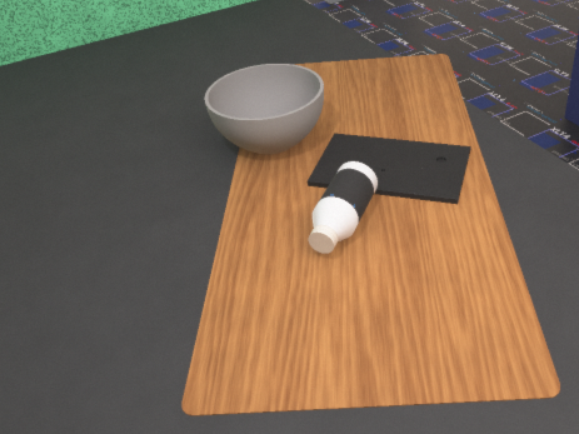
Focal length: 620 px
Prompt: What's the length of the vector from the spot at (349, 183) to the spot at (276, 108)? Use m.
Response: 0.264

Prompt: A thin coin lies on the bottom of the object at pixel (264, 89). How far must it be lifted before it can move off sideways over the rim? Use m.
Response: 0.080

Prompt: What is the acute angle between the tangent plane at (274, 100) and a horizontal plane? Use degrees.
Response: 56

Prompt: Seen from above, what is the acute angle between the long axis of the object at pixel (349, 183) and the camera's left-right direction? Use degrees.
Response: 66

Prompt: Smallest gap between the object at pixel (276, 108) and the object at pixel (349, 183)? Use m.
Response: 0.090

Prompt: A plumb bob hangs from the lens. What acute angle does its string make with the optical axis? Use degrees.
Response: 51

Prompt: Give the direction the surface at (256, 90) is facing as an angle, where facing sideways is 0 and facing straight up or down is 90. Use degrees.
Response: 22

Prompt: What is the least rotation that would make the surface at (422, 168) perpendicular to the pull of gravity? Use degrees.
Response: 0

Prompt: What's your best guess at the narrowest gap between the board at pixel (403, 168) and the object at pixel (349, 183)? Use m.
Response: 0.006

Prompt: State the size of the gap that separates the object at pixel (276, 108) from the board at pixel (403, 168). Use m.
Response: 0.030

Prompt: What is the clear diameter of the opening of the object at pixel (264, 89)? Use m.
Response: 0.154

